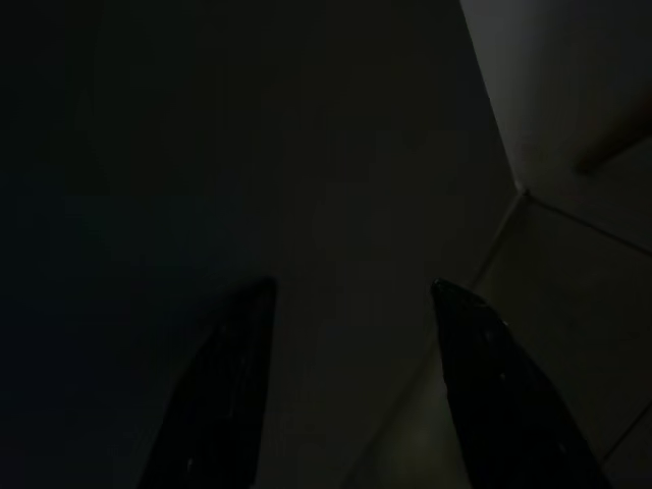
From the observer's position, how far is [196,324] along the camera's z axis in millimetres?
97

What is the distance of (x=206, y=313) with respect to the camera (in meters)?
0.097

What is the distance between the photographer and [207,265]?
94mm

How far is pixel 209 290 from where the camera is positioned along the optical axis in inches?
3.75

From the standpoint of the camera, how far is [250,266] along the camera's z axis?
0.333ft
